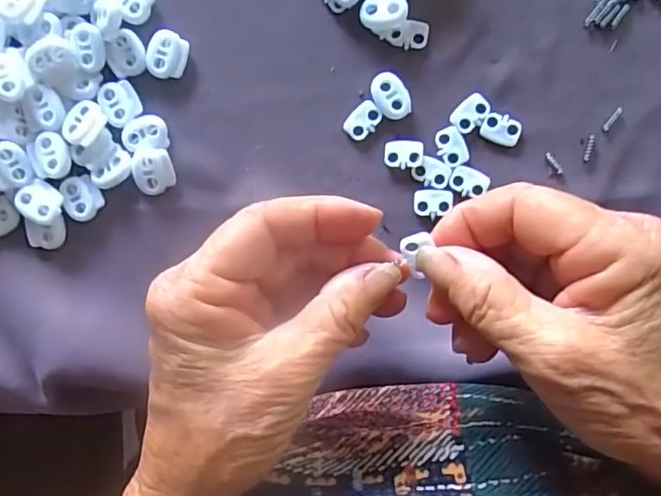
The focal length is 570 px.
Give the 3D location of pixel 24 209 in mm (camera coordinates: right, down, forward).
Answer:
(-149, -19, 281)

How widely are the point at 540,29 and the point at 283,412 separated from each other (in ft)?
0.682

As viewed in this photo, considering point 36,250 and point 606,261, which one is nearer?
point 606,261

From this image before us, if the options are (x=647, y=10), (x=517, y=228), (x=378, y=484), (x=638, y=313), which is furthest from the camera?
(x=647, y=10)

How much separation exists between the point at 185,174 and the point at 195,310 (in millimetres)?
117

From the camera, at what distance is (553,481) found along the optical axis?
217 millimetres

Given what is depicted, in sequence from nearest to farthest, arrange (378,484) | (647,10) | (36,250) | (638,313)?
(638,313), (378,484), (647,10), (36,250)

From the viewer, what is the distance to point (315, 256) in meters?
0.216

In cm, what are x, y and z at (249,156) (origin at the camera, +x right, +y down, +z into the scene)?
(-4.0, -4.5, 28.2)

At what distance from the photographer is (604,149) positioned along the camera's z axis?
0.881ft

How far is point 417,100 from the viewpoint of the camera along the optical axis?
273 mm

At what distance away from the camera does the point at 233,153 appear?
283 mm

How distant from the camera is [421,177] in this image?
0.276 m

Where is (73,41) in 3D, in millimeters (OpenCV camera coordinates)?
(-121, -97, 271)

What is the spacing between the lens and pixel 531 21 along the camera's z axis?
0.267m

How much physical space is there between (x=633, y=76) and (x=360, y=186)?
13.6 centimetres

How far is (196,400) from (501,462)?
12.1cm

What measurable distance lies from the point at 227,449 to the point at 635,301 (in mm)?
136

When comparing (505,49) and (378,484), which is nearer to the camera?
(378,484)

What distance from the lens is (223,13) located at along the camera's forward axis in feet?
0.910

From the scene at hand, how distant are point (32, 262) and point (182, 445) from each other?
0.155m

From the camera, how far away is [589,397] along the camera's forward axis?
0.173 m

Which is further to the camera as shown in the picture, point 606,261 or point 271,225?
point 271,225
